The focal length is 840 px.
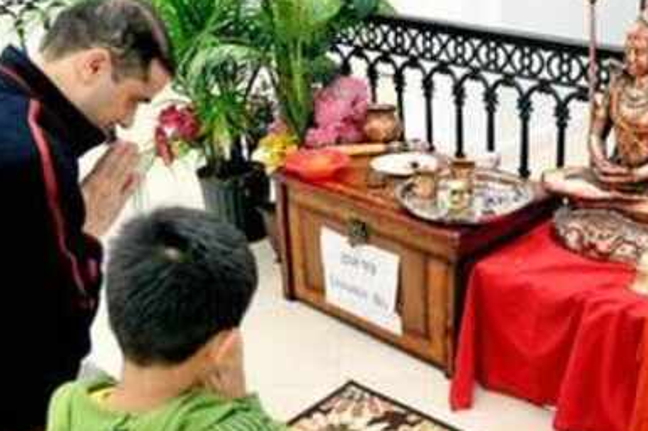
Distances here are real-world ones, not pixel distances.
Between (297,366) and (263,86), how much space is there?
3.86 feet

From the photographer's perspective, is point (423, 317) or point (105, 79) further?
point (423, 317)

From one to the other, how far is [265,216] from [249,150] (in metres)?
0.29

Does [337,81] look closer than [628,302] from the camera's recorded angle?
No

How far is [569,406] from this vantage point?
2045mm

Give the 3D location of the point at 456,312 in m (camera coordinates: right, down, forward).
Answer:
(0.36, 0.26, 2.26)

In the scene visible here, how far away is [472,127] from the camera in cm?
458

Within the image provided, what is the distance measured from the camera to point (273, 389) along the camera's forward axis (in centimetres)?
246

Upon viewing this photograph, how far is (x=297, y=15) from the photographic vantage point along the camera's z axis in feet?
9.54

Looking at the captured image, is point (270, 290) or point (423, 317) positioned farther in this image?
point (270, 290)

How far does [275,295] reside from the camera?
3.02 m

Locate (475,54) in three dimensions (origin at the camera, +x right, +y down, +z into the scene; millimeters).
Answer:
(525, -553, 2899)

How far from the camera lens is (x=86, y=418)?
1.25 meters

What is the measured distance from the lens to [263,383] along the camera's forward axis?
250 centimetres

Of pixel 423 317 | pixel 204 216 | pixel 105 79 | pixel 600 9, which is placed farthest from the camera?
pixel 600 9

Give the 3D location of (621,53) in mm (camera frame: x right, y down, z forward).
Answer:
(853, -467, 2351)

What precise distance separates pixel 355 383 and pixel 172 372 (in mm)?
1288

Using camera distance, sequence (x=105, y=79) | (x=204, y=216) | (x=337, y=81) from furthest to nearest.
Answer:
(x=337, y=81)
(x=105, y=79)
(x=204, y=216)

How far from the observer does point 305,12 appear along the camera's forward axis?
2.89 m

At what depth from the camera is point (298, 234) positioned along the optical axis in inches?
110

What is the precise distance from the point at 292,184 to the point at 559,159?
2.83 feet

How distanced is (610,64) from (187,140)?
5.03 feet

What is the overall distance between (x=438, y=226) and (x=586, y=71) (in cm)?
76
